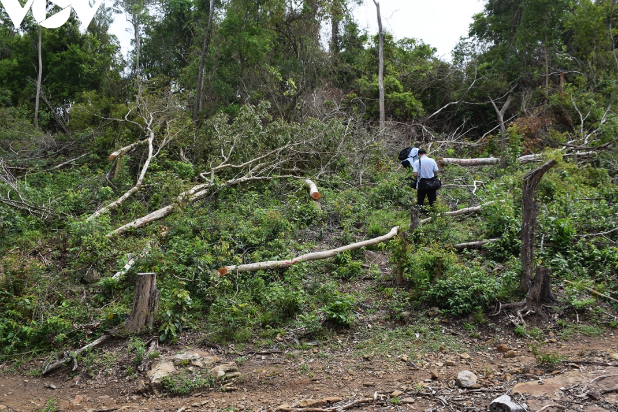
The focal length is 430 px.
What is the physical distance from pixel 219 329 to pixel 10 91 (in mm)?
18418

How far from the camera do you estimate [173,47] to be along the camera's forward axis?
20860 millimetres

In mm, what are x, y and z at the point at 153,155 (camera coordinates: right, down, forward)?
(-4024, -1319, 11288)

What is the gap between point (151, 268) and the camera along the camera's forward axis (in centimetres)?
597

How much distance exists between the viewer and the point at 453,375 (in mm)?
3970

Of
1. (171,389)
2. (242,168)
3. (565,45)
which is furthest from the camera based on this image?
(565,45)

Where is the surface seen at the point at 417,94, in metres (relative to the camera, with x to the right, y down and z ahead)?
(4.31, -4.43, 17.10)

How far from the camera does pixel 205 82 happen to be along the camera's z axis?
15629 mm

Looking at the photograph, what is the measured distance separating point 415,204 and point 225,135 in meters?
5.29

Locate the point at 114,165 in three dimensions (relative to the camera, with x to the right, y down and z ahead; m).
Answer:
(-4.95, -1.03, 11.10)

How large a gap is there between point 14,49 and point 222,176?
50.5 ft

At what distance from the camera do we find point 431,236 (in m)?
6.79

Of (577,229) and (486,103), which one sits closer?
(577,229)

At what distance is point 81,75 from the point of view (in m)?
18.8

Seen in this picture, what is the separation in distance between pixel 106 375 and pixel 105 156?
952 cm

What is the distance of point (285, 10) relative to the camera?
49.5 feet

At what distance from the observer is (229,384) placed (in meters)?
4.05

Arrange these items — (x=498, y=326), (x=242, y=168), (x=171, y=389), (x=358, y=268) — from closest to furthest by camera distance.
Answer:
(x=171, y=389), (x=498, y=326), (x=358, y=268), (x=242, y=168)

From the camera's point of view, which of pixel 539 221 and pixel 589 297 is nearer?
pixel 589 297

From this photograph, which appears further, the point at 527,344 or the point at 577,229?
the point at 577,229

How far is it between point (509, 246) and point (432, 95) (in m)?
12.2

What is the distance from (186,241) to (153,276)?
5.77 ft

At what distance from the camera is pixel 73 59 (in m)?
18.9
